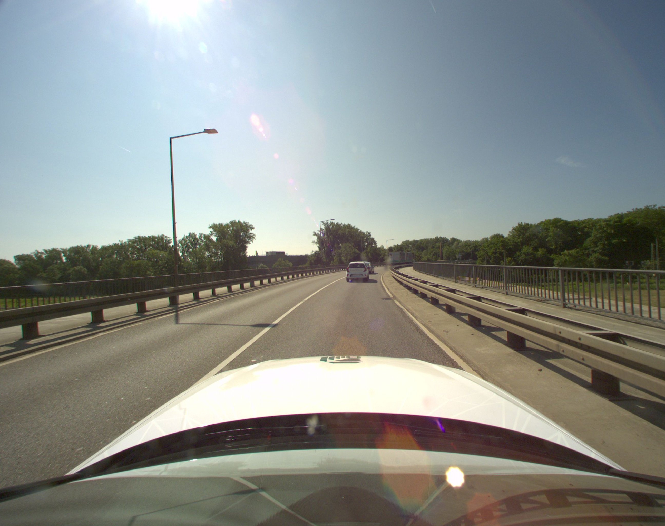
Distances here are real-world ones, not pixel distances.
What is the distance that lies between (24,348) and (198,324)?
111 inches

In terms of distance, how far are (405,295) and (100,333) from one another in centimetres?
931

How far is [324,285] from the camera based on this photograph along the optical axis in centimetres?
1620

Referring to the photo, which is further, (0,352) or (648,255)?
(648,255)

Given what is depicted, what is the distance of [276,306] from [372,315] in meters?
3.55

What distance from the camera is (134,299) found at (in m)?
7.32

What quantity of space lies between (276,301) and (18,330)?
6457 millimetres

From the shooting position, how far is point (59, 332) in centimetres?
550

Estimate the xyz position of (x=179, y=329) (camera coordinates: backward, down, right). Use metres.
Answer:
(-5.89, 1.59, -3.74)

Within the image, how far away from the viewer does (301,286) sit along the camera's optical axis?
51.3 feet

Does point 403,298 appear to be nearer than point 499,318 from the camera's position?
No

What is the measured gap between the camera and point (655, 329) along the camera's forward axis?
4.19 m

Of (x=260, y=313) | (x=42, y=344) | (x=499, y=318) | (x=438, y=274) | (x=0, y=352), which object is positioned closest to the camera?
(x=499, y=318)

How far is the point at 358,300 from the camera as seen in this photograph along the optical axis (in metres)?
9.76

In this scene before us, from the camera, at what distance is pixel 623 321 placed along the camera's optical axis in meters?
4.76

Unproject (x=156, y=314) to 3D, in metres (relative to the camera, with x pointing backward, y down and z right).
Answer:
(-7.48, 1.57, -5.43)

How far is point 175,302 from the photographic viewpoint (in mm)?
9192

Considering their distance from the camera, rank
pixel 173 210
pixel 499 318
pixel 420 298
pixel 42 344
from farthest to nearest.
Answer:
1. pixel 173 210
2. pixel 420 298
3. pixel 42 344
4. pixel 499 318

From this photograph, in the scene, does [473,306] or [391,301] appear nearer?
[473,306]

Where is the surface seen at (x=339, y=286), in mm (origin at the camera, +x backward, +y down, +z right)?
(-14961, 1499, 159)

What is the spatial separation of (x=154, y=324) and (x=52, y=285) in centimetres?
447

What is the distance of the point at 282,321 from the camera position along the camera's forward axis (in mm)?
6423

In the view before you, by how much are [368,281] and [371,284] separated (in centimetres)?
226
